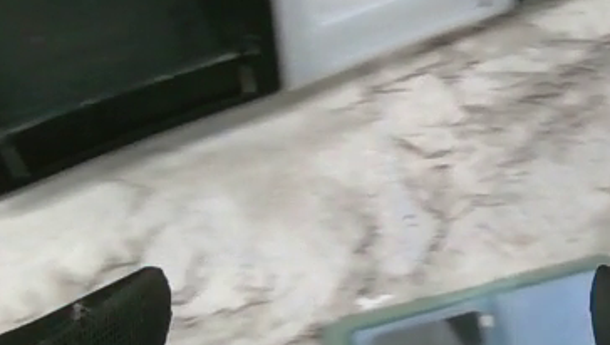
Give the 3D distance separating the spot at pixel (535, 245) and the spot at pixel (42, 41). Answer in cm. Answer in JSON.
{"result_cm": 24.3}
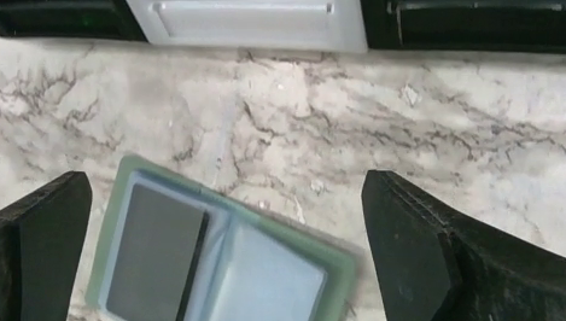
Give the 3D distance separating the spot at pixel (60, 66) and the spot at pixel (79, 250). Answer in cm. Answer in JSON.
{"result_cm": 24.8}
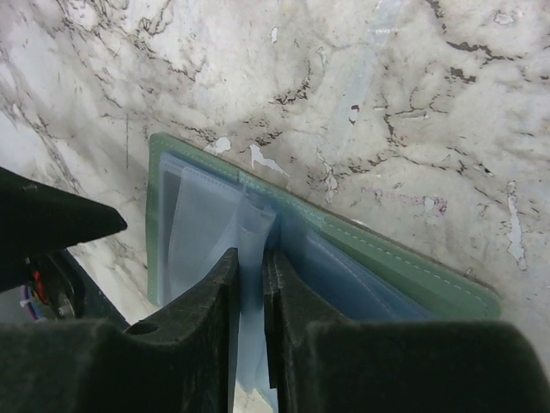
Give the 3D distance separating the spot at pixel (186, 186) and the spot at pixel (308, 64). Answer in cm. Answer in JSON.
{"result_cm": 8.6}
